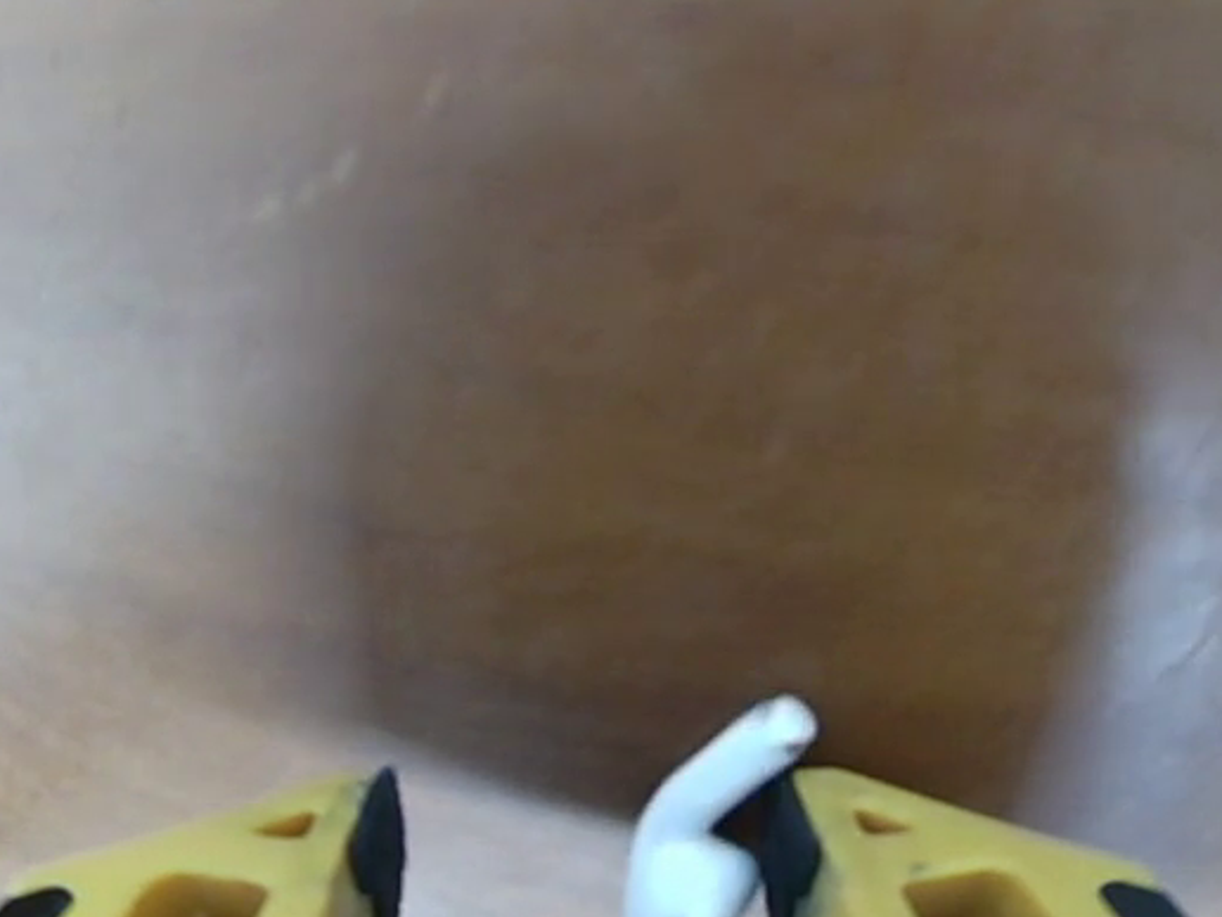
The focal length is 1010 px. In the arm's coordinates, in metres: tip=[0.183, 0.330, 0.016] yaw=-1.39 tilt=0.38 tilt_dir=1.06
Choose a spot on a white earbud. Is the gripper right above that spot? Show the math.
White earbud: at (690, 882)
Where the gripper would land: (638, 782)
Gap right in the picture ≈ 0.008 m
Gap up in the picture ≈ -0.009 m
Picture right, in the arm's axes = (cos(yaw), sin(yaw)) = (cos(-1.39), sin(-1.39)) = (0.180, -0.984)
Picture up, in the arm's axes = (-sin(yaw), cos(yaw)) = (0.984, 0.180)
Move = gap right × picture right + gap up × picture up = 0.008 × (0.180, -0.984) + (-0.009) × (0.984, 0.180) = (-0.007, -0.009) m
Goal = tip + move = (0.183, 0.330) + (-0.007, -0.009) = (0.176, 0.321) m
Length of the move = √((-0.007)² + (-0.009)²) = 0.011 m
Lined up (within 0.02 m)? 0.011 < 0.02, so yes
